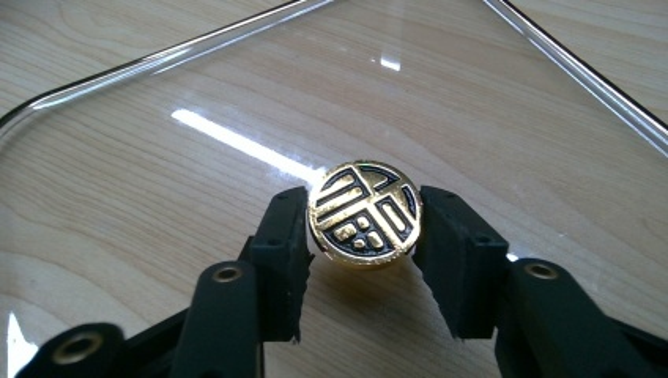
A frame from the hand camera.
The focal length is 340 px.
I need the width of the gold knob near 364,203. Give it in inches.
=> 1.1in.
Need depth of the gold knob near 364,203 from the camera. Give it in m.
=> 0.090m.
